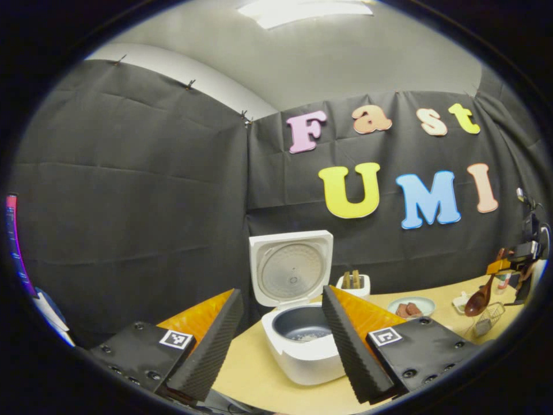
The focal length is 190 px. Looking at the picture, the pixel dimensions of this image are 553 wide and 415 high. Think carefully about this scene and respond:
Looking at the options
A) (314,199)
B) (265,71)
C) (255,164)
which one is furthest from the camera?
(265,71)

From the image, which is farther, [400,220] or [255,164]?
[255,164]

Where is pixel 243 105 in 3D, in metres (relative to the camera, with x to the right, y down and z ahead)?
(-0.487, -1.731, 2.319)

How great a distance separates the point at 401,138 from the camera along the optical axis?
82.1 cm

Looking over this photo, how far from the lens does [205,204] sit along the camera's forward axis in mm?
1003

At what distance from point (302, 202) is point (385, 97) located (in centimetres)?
105.2

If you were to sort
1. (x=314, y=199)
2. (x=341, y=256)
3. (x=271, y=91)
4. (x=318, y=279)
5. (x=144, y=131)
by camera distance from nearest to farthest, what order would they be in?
(x=318, y=279)
(x=144, y=131)
(x=341, y=256)
(x=314, y=199)
(x=271, y=91)

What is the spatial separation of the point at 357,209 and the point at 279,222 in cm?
49.0

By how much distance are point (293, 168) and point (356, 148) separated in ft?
1.426

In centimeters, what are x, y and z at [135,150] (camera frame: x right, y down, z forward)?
(-67.3, -31.2, 64.2)

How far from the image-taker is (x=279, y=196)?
1195 millimetres

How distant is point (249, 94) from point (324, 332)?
10.896 ft

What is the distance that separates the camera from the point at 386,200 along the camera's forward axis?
857 millimetres

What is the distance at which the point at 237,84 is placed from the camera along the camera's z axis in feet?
7.332

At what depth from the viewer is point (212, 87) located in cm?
181.0

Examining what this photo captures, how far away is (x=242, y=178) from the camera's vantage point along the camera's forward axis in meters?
1.300

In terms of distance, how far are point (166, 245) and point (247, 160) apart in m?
0.949

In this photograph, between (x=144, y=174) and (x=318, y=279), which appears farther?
(x=144, y=174)

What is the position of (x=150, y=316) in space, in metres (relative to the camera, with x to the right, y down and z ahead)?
(-0.594, 0.576, 0.555)

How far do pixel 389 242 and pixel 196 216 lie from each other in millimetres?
1047

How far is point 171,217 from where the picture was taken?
80.5 cm

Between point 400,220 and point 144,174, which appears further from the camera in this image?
point 400,220

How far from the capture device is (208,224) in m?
0.995
